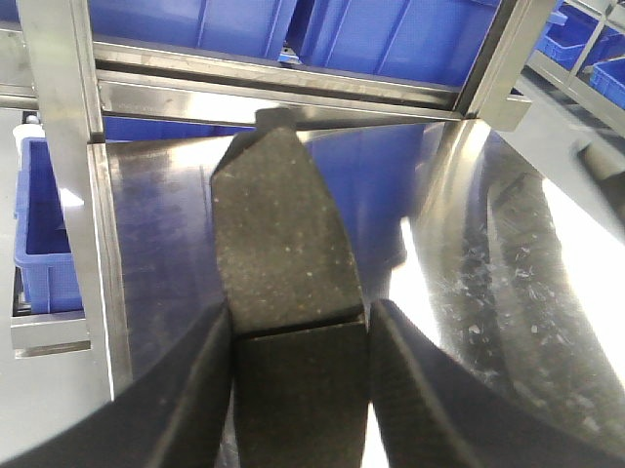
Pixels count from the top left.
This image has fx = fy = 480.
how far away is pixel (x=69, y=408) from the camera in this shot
1.151 m.
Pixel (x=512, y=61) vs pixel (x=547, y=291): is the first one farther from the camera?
Yep.
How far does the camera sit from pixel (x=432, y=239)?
0.558 m.
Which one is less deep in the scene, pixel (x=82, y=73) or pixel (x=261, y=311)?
Pixel (x=261, y=311).
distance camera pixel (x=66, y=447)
0.062 m.
